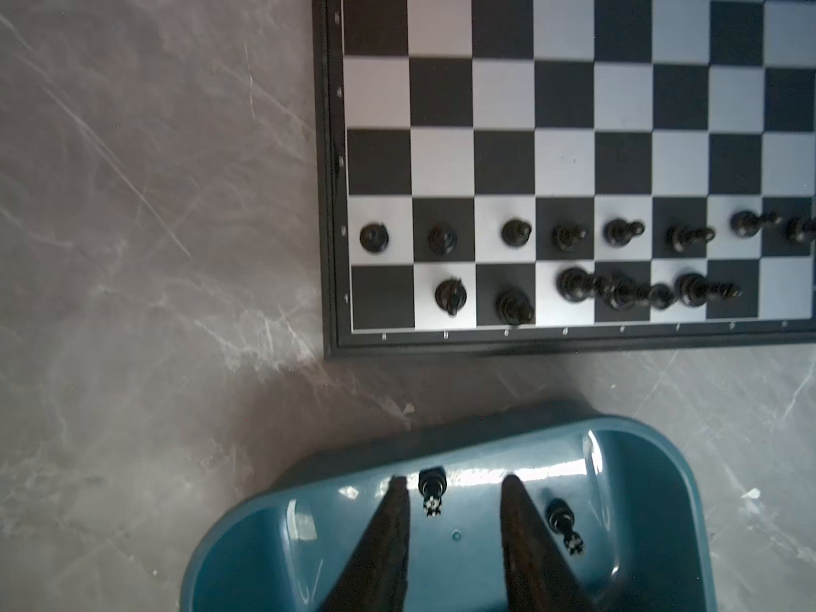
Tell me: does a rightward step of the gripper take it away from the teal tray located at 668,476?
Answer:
no
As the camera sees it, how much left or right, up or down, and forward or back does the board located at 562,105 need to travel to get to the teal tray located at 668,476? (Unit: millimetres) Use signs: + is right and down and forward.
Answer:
46, 189, -25
